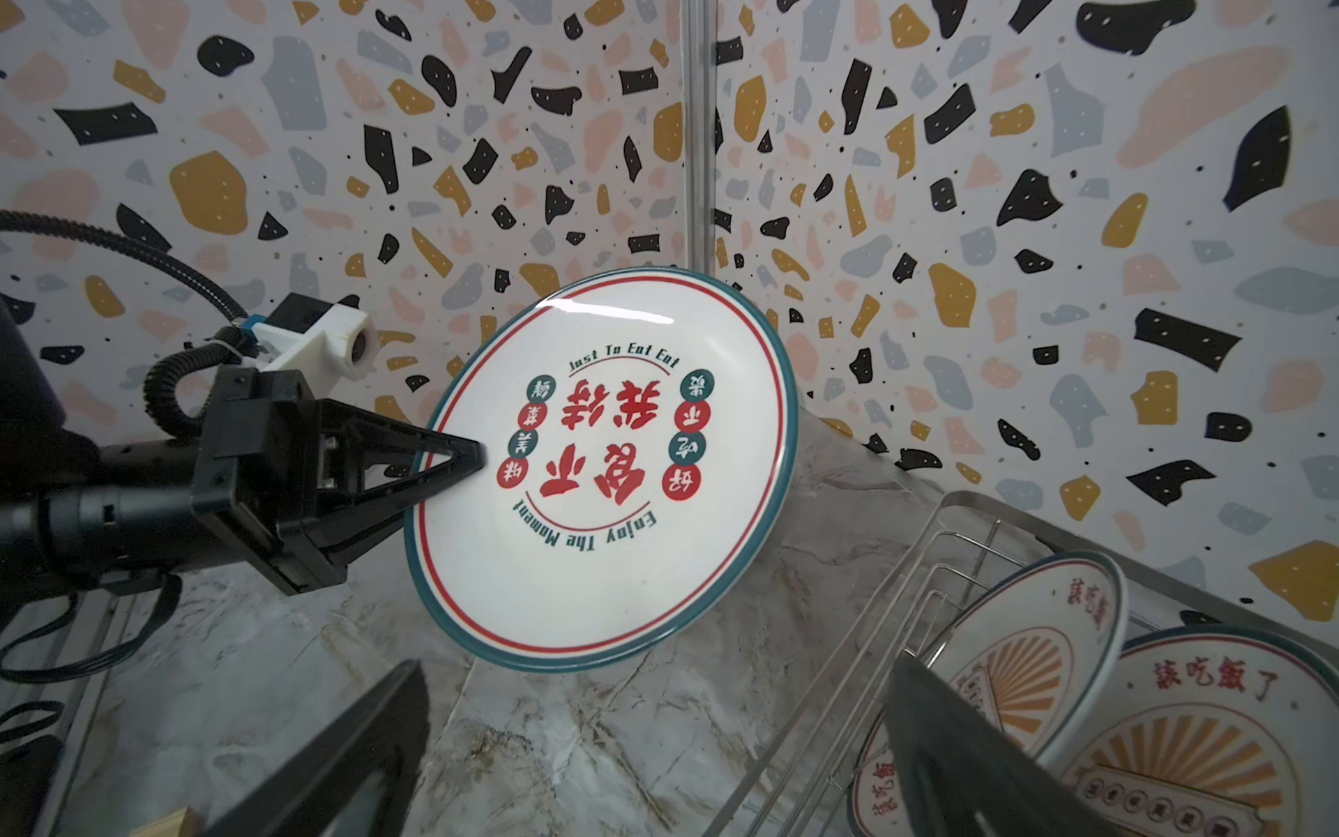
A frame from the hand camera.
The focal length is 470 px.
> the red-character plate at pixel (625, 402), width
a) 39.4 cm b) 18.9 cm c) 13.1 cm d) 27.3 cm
b
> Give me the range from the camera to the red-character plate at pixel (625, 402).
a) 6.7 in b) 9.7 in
b
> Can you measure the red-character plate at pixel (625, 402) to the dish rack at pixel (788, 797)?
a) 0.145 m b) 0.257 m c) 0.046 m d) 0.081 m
b
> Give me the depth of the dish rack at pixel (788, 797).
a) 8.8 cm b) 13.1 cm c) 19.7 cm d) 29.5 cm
d
